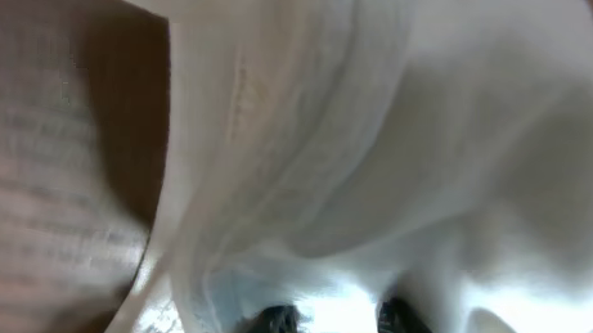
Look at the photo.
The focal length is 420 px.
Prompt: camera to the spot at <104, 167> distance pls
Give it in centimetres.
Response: Roughly 8.8 centimetres

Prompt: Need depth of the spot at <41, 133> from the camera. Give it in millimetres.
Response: Roughly 83 millimetres

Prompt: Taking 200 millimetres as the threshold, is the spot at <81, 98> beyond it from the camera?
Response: No

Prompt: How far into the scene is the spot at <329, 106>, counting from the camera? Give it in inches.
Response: Roughly 3.0 inches

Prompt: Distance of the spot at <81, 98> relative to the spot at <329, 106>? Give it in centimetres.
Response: Roughly 4.6 centimetres

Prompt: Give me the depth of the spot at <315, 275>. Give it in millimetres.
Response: Roughly 89 millimetres

